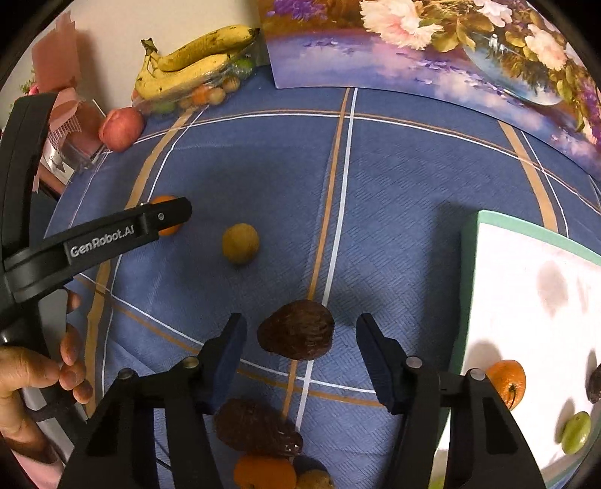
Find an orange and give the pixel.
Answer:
(263,472)

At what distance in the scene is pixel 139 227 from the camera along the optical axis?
9.2 centimetres

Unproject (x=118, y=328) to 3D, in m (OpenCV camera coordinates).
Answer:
(-0.172, 0.067, 0.161)

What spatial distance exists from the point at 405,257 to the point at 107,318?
27.1 centimetres

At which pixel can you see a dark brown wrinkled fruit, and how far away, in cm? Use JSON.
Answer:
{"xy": [297, 331], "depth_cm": 11.3}

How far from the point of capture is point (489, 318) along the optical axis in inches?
4.37

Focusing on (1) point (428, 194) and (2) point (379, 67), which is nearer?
(1) point (428, 194)

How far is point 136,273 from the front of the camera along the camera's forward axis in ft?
0.575

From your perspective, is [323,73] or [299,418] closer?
[299,418]

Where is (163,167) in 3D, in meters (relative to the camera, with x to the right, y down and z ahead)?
(-0.156, -0.103, 0.216)

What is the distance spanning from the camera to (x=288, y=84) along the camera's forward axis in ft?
0.741

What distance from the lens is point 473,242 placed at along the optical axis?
0.351 feet

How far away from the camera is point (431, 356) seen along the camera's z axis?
116mm

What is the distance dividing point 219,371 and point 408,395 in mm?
68

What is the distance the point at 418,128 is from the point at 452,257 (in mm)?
130

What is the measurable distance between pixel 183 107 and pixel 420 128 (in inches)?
12.55

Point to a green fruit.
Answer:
(575, 433)

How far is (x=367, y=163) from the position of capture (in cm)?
16.6

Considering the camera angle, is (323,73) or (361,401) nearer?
(361,401)

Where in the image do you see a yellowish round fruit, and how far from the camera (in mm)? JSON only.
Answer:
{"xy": [240, 243], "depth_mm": 145}

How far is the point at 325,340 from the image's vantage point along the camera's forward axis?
0.114m
